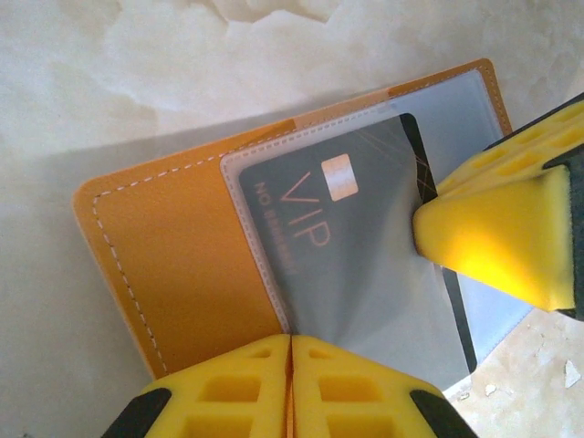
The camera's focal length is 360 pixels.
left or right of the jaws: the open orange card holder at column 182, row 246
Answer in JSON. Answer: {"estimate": "left"}
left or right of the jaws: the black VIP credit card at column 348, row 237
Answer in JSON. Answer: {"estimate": "right"}
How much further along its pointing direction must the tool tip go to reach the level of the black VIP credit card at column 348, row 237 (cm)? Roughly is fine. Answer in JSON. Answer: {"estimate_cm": 2}
